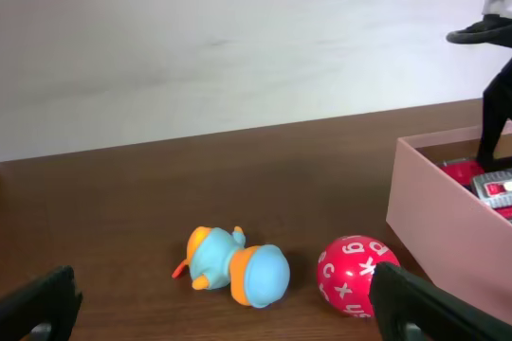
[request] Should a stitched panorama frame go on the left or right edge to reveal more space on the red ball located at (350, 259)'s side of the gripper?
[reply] right
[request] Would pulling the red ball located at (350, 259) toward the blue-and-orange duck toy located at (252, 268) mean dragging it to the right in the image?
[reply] no
